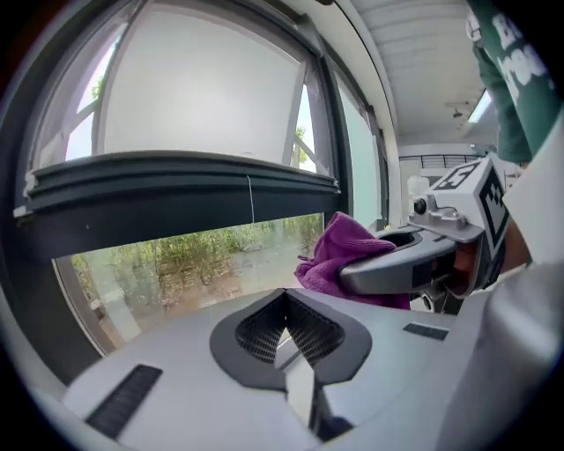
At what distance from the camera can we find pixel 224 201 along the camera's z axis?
21.3cm

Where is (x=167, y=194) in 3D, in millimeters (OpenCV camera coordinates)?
(-161, -43, 150)

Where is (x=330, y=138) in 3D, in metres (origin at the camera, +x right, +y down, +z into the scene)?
(0.192, -0.343, 0.460)

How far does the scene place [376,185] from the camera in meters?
1.66

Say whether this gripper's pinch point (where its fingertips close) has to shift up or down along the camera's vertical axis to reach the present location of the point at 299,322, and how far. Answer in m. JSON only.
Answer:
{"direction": "down", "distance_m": 0.019}

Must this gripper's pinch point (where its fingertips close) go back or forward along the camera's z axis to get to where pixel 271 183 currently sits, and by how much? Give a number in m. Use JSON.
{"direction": "forward", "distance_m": 0.159}

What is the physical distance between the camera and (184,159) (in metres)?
0.16

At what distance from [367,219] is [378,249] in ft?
5.22

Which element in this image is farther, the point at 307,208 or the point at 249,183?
the point at 307,208

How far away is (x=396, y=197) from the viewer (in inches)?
83.43

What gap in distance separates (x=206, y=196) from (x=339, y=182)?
479mm

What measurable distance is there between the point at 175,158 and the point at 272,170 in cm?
17.9

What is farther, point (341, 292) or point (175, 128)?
point (175, 128)

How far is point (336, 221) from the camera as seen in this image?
0.11 m

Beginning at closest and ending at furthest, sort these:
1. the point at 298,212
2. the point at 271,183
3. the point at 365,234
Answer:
the point at 365,234
the point at 271,183
the point at 298,212

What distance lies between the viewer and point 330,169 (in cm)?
48.4

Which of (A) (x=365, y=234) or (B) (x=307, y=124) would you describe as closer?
(A) (x=365, y=234)

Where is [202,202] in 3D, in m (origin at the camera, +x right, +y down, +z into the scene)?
(-0.126, -0.035, 0.188)

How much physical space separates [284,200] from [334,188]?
253 millimetres

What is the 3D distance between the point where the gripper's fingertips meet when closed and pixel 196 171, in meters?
0.20

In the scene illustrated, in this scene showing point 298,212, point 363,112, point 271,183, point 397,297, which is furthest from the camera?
point 363,112

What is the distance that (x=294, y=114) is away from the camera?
0.58 metres

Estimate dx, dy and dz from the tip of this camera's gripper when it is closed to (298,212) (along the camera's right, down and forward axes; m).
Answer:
(0.034, -0.086, 0.250)

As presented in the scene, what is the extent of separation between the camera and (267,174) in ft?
0.85

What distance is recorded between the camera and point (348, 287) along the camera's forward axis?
0.09m

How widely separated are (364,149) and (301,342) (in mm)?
1621
